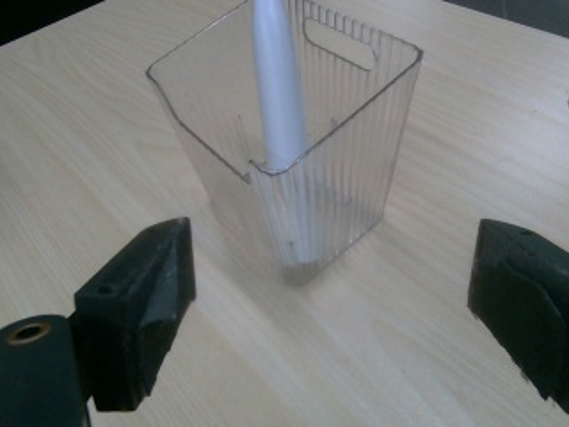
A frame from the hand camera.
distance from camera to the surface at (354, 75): 0.209 meters.
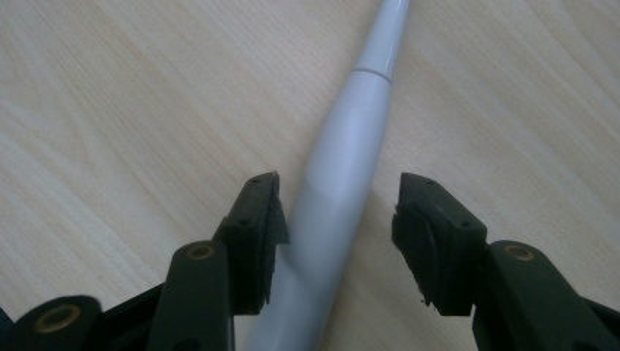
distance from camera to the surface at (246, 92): 0.134 meters.
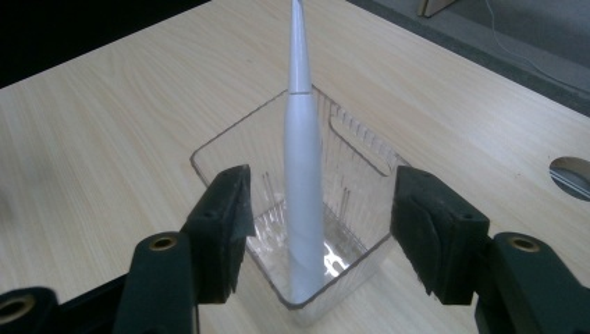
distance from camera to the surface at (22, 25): 0.449 meters.
